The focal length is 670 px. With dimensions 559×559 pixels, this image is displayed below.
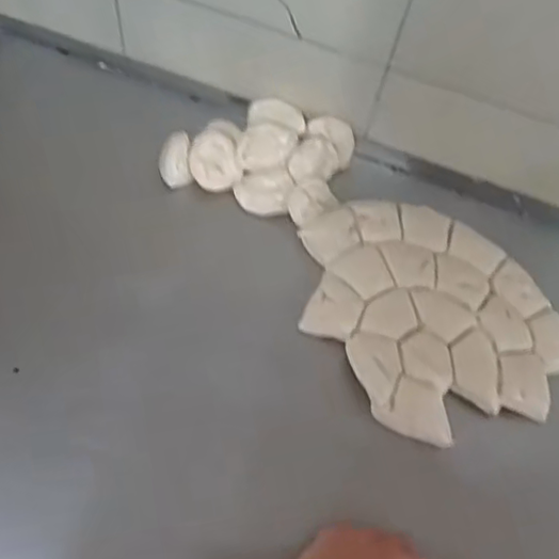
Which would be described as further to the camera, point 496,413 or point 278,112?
point 278,112

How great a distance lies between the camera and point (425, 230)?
719mm

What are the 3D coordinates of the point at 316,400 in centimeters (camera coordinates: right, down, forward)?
(3.5, 11.6, 64.8)

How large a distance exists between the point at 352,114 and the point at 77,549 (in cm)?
50.4

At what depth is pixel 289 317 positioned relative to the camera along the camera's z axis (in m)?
0.665

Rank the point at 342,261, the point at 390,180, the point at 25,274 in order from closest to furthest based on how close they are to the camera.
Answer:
the point at 25,274
the point at 342,261
the point at 390,180

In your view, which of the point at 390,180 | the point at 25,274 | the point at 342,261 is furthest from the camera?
the point at 390,180

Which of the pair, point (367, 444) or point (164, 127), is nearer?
point (367, 444)

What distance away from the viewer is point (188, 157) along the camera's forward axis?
716 mm

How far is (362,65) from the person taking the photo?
2.194ft

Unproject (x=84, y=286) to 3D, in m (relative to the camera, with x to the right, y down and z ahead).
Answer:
(-0.182, 0.007, 0.621)

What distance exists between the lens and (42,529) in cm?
54.3

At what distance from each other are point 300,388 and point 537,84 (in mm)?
349

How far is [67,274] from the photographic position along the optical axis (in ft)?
2.039

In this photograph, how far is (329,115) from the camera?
0.741 m

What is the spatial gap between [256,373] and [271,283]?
92 mm

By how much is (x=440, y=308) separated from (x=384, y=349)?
74 mm

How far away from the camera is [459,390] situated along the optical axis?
2.123ft

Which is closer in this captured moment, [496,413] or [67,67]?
[496,413]

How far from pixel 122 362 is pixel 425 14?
1.347 ft

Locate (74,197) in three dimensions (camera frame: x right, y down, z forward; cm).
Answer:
(-19.9, -7.9, 64.5)

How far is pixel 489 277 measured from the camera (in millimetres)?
699

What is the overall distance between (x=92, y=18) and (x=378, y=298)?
441 mm
